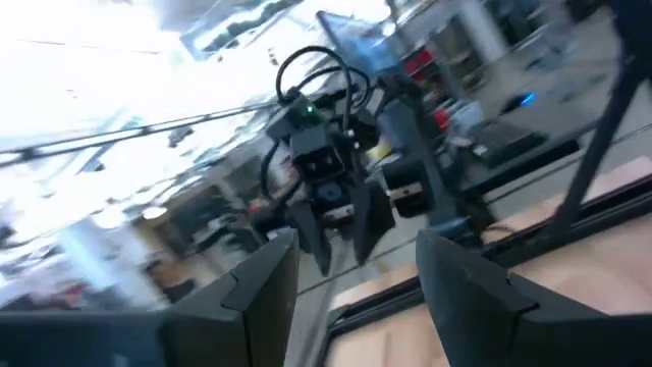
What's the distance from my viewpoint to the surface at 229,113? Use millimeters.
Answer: 4334 mm
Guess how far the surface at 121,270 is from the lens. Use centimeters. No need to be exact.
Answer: 356 cm
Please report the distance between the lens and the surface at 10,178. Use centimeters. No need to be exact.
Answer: 331 cm
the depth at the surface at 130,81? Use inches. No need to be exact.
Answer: 154 in
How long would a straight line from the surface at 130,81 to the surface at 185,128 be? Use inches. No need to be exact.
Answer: 32 in
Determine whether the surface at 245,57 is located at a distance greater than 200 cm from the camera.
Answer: yes
